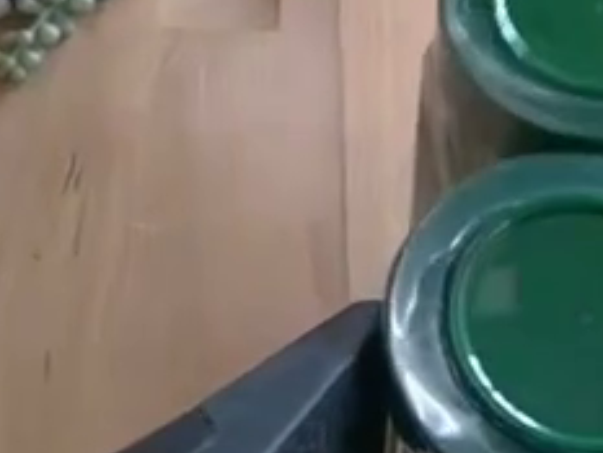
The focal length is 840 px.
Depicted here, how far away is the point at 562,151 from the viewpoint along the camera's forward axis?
0.107 m

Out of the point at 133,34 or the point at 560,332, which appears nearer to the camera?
the point at 560,332

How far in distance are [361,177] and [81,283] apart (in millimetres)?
92

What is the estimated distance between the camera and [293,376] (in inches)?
3.32

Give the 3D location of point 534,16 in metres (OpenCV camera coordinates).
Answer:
(0.032, -0.029, 0.112)

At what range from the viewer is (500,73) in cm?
10.9

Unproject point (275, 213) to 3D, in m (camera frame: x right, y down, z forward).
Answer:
(-0.007, -0.004, 0.273)

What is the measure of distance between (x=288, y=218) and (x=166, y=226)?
1.43 inches

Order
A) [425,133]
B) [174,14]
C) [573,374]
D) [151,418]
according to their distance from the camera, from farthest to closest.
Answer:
[174,14], [151,418], [425,133], [573,374]

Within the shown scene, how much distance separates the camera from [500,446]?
0.084m

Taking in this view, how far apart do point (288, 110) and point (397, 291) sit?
0.674ft

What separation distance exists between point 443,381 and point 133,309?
183mm

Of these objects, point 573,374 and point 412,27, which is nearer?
point 573,374

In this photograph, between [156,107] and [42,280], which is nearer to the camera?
[42,280]

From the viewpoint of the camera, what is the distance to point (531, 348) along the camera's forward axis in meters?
0.088

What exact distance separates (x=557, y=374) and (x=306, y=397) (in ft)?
0.088

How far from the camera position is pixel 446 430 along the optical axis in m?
0.086

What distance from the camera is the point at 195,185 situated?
0.280 meters

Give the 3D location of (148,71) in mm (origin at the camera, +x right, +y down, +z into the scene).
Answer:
(-50, -53, 304)

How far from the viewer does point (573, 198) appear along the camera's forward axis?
0.311 ft

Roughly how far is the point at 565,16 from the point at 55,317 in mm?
190

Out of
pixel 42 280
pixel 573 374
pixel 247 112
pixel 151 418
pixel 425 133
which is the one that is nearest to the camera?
pixel 573 374

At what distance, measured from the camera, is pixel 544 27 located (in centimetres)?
11.1
